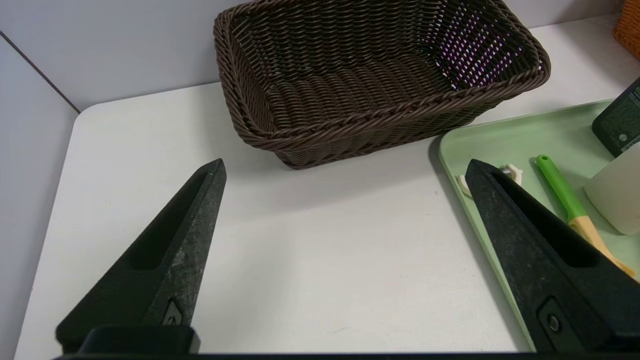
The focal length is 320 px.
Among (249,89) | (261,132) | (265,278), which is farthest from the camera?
(249,89)

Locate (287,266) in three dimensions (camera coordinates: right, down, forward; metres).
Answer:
(-0.028, 0.084, 0.307)

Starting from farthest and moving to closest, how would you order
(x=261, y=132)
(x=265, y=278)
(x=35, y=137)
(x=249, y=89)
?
(x=35, y=137)
(x=249, y=89)
(x=265, y=278)
(x=261, y=132)

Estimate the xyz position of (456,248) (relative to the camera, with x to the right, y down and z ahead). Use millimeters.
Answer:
(134, 67, 307)

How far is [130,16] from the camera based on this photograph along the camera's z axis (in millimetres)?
353

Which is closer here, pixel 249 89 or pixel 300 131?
pixel 300 131

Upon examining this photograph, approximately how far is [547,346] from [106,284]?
103 millimetres

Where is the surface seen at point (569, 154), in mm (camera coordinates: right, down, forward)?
(279, -26, 353)

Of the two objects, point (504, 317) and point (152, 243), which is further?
point (504, 317)

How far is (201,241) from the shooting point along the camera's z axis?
0.307 feet

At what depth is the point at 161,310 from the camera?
69mm

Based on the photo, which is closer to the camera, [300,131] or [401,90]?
[300,131]

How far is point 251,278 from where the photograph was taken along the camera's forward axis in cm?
30.3

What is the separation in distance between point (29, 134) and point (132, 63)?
0.137 metres

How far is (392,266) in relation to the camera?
0.302 metres

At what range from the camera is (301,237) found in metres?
0.322

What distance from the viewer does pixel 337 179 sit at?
0.354 m

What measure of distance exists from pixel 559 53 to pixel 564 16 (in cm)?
7.2

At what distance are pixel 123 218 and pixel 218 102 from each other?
0.182 meters

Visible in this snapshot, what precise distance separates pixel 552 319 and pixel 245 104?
25.6cm

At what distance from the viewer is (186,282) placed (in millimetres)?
82

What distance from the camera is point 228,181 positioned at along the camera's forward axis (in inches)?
14.15

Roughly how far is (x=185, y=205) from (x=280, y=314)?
0.735 ft
